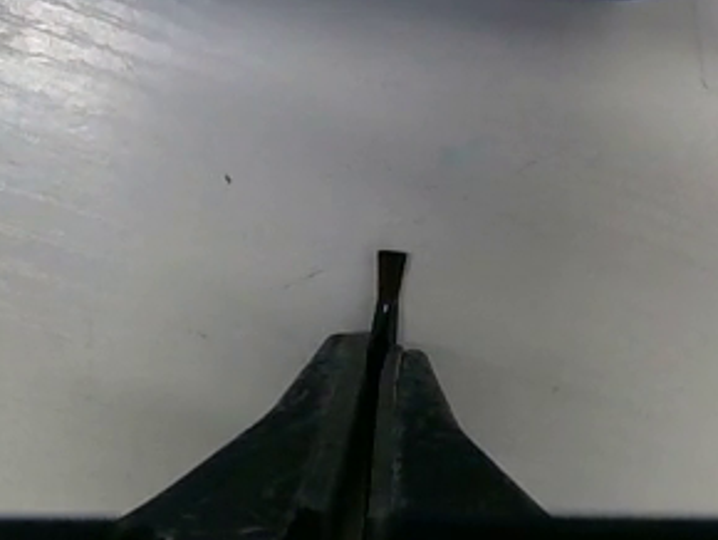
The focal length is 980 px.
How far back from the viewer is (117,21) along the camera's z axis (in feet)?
0.456

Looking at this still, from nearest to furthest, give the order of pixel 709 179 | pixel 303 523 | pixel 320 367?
1. pixel 303 523
2. pixel 320 367
3. pixel 709 179

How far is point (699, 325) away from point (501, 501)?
0.083 metres

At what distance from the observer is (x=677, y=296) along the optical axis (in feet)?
0.513

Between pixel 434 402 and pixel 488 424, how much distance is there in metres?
0.042

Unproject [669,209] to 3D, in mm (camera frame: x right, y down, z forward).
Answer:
(50, -10, 154)

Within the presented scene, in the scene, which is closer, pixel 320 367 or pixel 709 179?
pixel 320 367

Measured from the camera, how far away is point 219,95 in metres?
0.142

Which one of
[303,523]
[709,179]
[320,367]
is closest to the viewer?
[303,523]

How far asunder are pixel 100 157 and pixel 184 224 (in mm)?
15

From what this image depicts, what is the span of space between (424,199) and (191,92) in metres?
0.038

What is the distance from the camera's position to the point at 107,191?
0.467 feet

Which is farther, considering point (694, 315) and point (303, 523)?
point (694, 315)

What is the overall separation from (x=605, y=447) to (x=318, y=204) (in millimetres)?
62

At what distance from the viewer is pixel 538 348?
0.155m

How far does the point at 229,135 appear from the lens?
14.3cm

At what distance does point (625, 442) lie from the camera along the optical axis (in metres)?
0.159

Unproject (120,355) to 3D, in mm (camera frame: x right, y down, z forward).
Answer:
(-35, 13, 146)

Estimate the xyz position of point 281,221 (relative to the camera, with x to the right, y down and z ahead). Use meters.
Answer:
(-0.011, -0.007, 0.146)

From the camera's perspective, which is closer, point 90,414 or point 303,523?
point 303,523

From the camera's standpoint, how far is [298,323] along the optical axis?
14.9 centimetres

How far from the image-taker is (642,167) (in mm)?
152

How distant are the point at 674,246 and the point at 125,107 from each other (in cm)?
8.8
